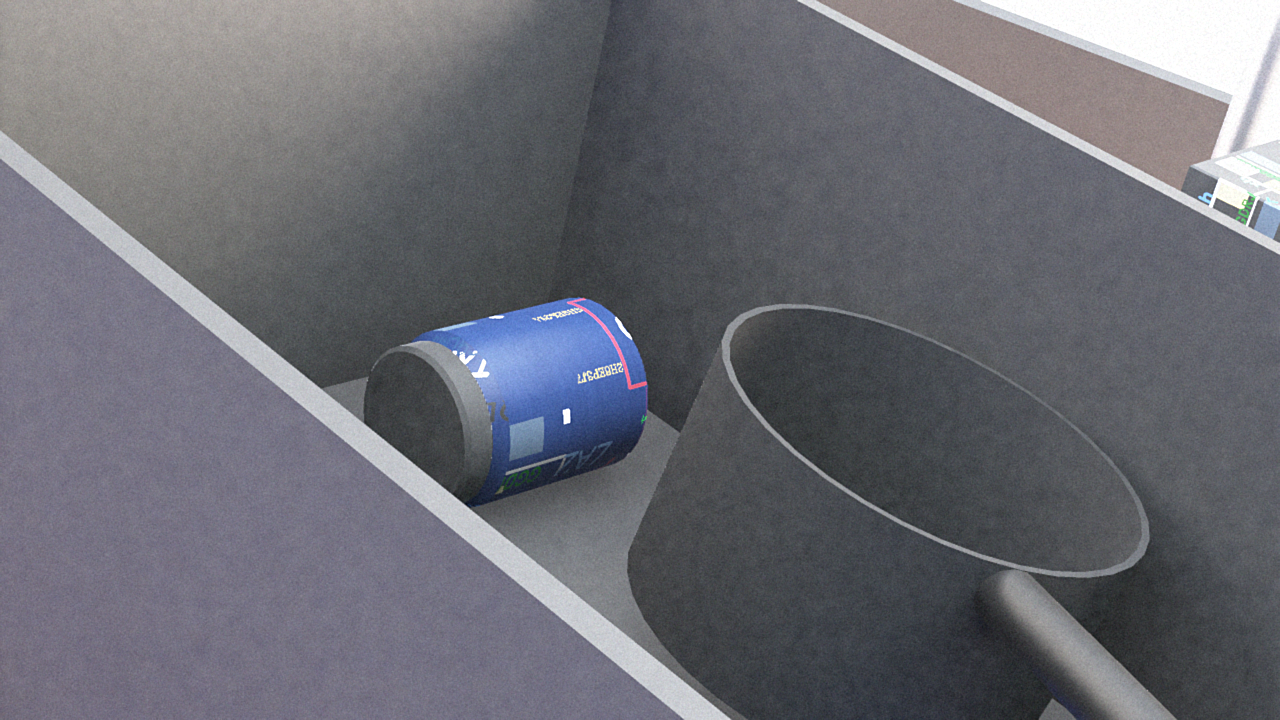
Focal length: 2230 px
> Can you tell how far the jar located at [512, 399] is from the camera?
908 mm
> how far away is the pot located at [861, 580] from the camera in this shot
743 mm
> What is the depth value of the spot at [1069, 21]?
4820 mm
> which one is more distant the spot at [562, 229] or the spot at [981, 580]
the spot at [562, 229]
> Quick one: the spot at [805, 660] or the spot at [875, 91], which is farther out from the camera?
the spot at [875, 91]
